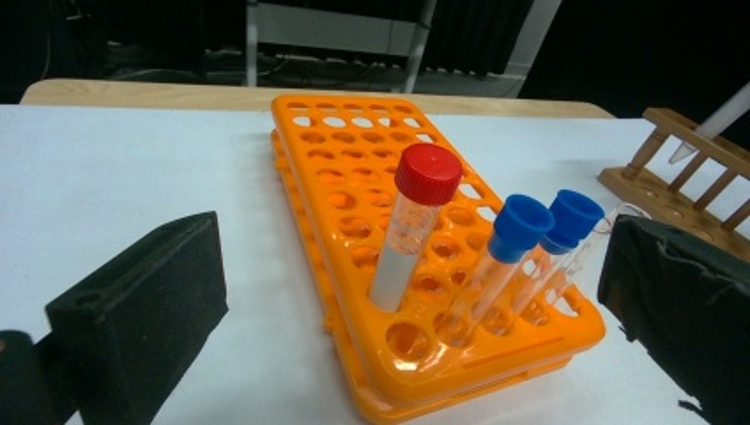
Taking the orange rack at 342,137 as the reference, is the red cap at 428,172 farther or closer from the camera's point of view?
closer
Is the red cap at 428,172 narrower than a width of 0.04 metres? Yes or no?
yes
